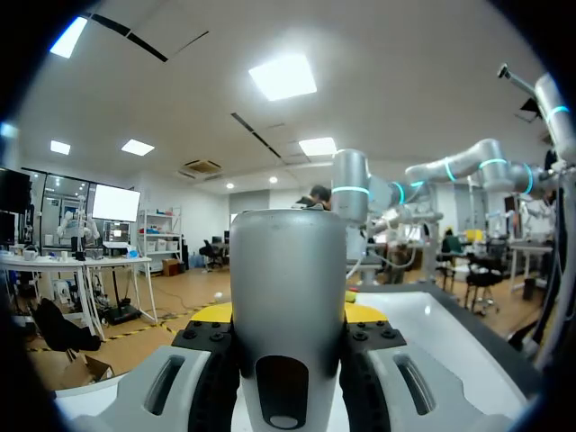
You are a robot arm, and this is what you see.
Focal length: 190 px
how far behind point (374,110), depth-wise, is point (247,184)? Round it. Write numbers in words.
three hundred ten centimetres
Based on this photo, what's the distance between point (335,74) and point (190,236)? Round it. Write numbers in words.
five hundred two centimetres
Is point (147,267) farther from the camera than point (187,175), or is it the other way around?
point (187,175)
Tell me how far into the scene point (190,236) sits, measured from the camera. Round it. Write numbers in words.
four hundred seventy-seven centimetres
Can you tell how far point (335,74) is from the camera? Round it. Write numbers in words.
one hundred fifty-six centimetres
